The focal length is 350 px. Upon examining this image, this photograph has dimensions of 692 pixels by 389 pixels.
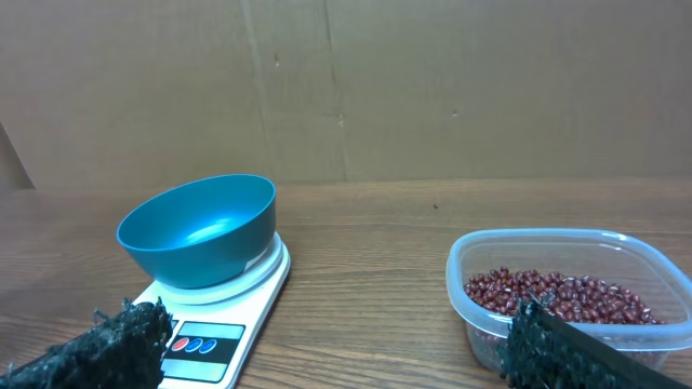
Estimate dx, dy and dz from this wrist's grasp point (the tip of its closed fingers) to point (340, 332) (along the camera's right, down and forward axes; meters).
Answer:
(-0.003, 0.097, 0.237)

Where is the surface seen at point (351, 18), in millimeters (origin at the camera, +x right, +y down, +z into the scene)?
(14, -268, 538)

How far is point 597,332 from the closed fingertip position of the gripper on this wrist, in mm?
202

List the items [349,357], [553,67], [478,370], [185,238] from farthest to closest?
[553,67], [185,238], [349,357], [478,370]

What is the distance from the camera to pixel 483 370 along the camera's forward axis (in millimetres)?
277

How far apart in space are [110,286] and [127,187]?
0.41m

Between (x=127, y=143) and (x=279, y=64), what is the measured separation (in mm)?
397

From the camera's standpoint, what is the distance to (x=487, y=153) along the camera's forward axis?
576 mm

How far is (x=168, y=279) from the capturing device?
1.099 feet

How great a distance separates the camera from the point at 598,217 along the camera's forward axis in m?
0.44

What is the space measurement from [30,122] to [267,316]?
2.632 feet

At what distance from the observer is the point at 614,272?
0.965 ft

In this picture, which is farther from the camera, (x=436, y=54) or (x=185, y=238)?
(x=436, y=54)

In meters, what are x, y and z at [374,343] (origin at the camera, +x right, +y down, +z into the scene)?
(0.028, 0.135, 0.314)

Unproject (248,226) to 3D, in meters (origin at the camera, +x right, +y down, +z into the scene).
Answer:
(-0.091, 0.032, 0.338)

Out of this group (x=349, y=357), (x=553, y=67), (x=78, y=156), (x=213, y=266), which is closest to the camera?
(x=349, y=357)

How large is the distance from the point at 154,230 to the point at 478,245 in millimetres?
356

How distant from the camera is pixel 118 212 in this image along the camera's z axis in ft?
2.18

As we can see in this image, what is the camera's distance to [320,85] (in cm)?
59.3

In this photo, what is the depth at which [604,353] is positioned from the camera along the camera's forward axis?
0.07 metres

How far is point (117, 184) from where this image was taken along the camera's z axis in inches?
31.34

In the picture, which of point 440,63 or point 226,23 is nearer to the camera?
point 440,63

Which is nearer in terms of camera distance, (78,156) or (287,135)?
(287,135)

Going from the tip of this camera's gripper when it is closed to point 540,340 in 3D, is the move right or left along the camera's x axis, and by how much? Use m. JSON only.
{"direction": "right", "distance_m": 0.046}

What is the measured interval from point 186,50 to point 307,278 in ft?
1.56

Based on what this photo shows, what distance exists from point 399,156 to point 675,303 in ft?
1.37

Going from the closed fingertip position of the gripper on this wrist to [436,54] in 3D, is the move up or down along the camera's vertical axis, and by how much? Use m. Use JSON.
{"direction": "up", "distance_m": 0.245}
